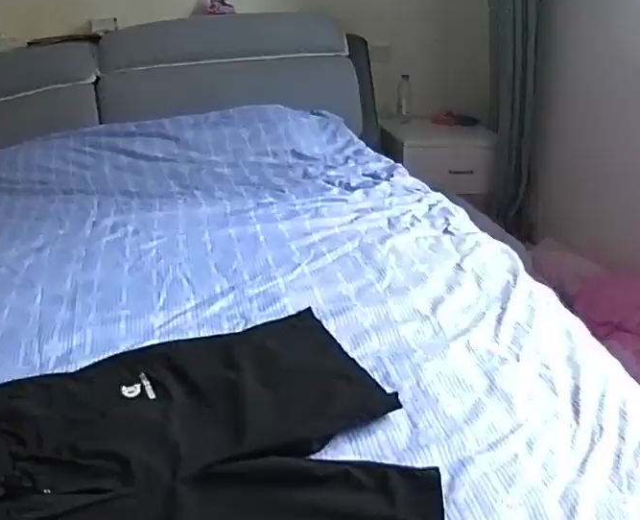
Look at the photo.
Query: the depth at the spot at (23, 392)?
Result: It's 67.8 centimetres away.
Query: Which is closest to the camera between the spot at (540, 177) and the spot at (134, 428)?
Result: The spot at (134, 428) is closer to the camera.
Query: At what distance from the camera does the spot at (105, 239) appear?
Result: 113.9 centimetres.
